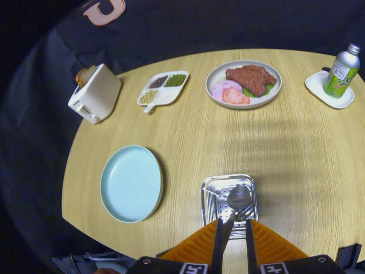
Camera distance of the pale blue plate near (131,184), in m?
approximately 0.386 meters

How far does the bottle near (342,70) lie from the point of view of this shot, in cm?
approximately 19.7 centimeters

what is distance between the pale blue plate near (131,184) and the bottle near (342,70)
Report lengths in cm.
approximately 57.4 centimeters

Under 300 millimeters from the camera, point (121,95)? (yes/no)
no

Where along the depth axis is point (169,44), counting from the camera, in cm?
approximately 61.3 centimeters

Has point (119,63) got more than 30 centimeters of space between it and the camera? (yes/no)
yes

